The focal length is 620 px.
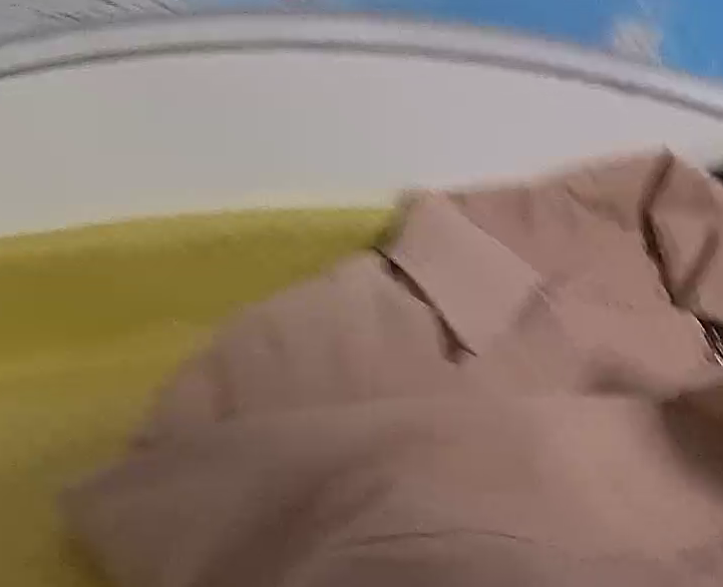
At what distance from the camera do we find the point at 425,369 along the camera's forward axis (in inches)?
9.15

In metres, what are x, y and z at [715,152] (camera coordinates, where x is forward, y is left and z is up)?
(0.358, -0.226, 0.106)

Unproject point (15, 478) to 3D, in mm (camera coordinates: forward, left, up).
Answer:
(190, 127, -57)

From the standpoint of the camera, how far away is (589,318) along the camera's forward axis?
28.8 cm

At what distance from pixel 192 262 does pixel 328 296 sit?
0.10 meters

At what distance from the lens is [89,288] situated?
30.8 cm

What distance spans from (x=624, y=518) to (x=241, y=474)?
0.12 metres

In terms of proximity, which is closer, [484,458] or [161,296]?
[484,458]

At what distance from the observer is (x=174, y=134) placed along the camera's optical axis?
32.1 centimetres

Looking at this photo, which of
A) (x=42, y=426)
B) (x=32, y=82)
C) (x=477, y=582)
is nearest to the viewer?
(x=477, y=582)

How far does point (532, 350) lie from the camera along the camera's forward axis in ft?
0.83

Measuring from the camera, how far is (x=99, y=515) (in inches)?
7.00

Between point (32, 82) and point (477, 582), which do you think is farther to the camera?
point (32, 82)

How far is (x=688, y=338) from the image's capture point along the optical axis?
0.30 m

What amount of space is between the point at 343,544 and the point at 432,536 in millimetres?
24

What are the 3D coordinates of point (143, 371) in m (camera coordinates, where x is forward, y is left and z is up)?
(0.248, 0.092, -0.029)

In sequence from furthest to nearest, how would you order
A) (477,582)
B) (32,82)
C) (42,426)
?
(32,82) → (42,426) → (477,582)

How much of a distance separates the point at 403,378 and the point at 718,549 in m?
0.13

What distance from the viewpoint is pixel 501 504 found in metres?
0.17

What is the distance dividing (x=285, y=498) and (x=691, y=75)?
0.34 metres

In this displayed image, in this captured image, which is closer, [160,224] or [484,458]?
[484,458]

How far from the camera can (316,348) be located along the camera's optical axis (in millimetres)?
235

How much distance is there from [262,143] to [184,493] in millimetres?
206
